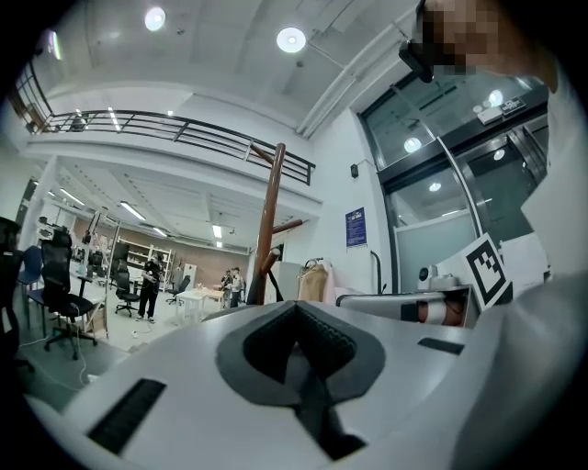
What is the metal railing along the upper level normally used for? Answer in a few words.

Keeping people from falling

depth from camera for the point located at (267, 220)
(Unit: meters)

0.34 meters

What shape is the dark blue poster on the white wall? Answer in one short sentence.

The poster is rectangular.

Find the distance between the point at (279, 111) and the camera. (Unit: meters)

2.73 meters

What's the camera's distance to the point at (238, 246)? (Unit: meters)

6.17 meters

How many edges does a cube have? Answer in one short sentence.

A cube has twelve edges.

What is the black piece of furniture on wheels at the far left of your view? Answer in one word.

Chair

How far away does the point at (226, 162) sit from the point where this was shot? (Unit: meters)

1.74 meters

